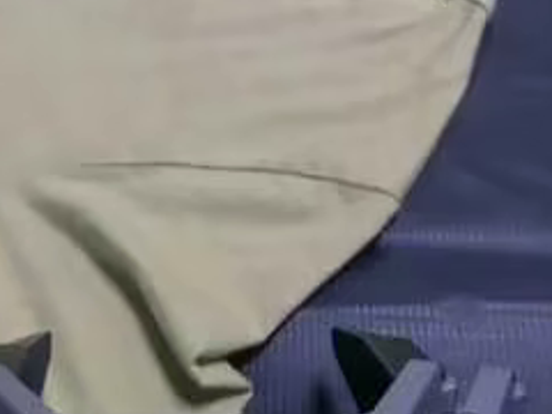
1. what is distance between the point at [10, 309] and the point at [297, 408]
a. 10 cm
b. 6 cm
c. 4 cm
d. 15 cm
a
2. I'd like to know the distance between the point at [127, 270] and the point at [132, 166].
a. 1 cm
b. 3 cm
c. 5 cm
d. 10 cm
c
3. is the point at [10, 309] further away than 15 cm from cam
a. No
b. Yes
b
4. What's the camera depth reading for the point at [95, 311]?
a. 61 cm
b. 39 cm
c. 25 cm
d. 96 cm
c
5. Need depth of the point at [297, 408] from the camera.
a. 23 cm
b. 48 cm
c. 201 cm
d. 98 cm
a
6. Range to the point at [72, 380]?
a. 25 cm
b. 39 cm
a
